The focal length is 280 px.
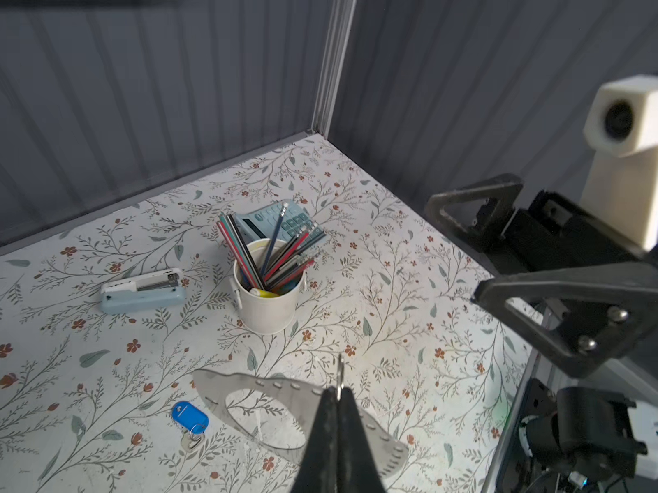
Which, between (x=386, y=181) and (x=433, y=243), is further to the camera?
(x=386, y=181)

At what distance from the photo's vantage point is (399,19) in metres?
0.569

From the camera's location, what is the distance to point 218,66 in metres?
0.524

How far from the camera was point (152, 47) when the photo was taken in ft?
1.422

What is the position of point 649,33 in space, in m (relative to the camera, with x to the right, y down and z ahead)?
(0.435, -0.271, 0.364)

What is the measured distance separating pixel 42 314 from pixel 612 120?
62.2 cm

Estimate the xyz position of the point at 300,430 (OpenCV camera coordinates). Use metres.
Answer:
(-0.037, 0.233, 0.377)

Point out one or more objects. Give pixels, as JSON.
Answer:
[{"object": "keyring", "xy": [190, 418]}]

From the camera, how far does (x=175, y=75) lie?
48.1 centimetres

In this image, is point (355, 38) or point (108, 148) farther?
point (355, 38)

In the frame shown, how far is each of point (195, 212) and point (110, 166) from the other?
0.500 feet

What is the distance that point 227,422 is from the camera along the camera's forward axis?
0.366m

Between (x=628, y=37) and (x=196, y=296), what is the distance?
0.727 meters

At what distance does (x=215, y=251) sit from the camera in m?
0.507

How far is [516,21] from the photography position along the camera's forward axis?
0.449m

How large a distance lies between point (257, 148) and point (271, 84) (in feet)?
0.497

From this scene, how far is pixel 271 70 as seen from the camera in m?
0.611

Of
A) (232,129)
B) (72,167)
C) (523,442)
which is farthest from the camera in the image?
(232,129)
